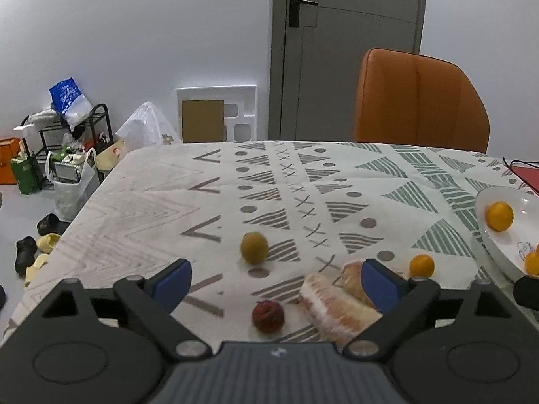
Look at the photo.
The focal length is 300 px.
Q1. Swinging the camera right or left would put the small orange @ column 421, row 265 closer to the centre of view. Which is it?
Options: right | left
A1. right

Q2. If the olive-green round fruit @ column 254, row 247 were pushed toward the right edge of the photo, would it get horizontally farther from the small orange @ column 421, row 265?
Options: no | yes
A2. no

